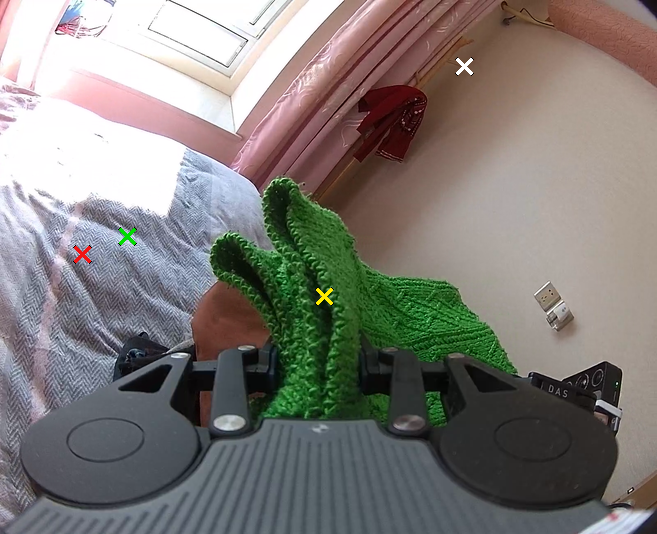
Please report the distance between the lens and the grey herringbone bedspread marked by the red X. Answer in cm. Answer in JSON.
{"answer_cm": 42}
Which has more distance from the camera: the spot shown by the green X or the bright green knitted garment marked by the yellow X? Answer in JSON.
{"answer": "spot shown by the green X"}
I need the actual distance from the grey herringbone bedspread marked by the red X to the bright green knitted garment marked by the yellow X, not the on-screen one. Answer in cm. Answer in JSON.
{"answer_cm": 52}
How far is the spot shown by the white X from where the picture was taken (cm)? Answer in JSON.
{"answer_cm": 137}
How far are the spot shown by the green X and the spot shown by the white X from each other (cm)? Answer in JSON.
{"answer_cm": 184}
